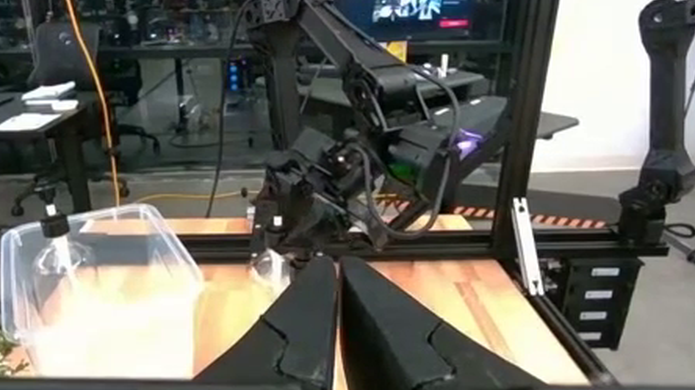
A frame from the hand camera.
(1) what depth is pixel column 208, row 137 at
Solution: Somewhere near 3.636 m.
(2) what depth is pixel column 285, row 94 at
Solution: Somewhere near 0.757 m.
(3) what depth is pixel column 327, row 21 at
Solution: Somewhere near 0.647 m.
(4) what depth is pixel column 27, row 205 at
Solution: Somewhere near 2.917 m.
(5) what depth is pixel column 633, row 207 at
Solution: Somewhere near 0.899 m.
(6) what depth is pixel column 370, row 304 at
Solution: Somewhere near 0.082 m.
